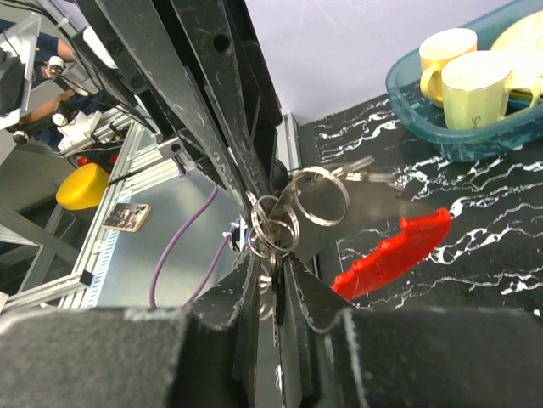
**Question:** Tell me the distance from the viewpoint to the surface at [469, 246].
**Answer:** 0.422 m.

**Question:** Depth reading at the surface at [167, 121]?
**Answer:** 0.192 m.

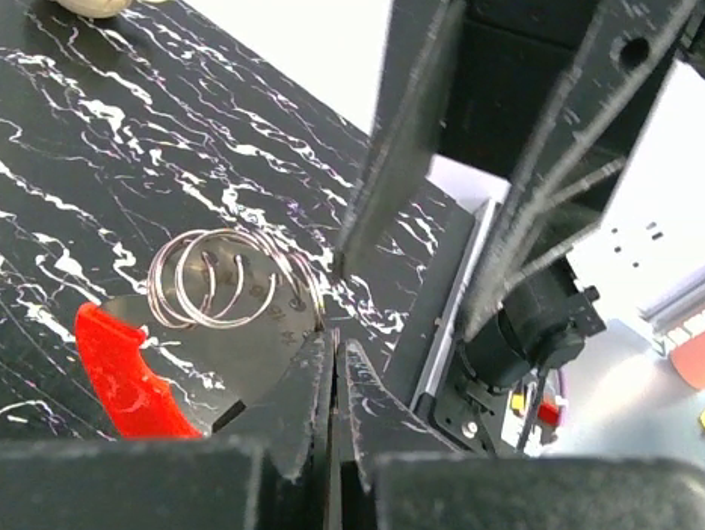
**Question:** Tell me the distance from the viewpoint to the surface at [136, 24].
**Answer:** 0.665 m.

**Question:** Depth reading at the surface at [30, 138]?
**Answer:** 0.488 m.

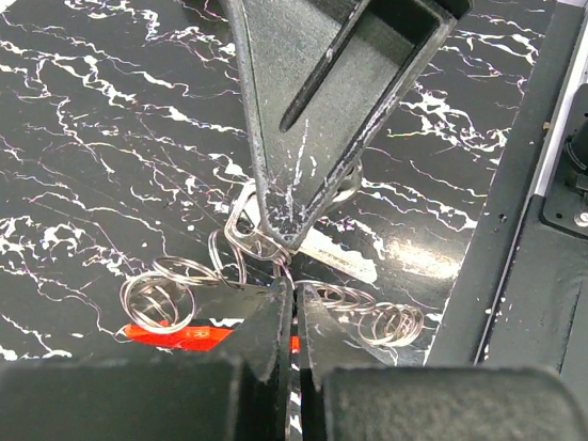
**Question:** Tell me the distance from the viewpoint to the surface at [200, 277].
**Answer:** 0.402 m.

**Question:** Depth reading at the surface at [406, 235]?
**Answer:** 0.408 m.

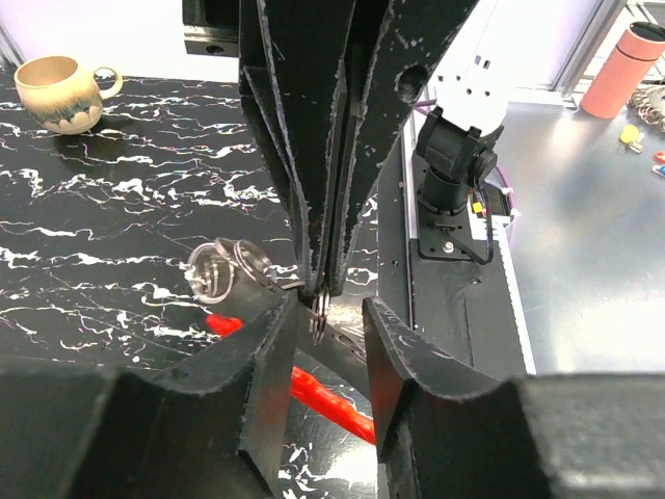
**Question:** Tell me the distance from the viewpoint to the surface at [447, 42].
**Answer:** 0.090 m.

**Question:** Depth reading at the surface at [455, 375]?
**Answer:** 0.073 m.

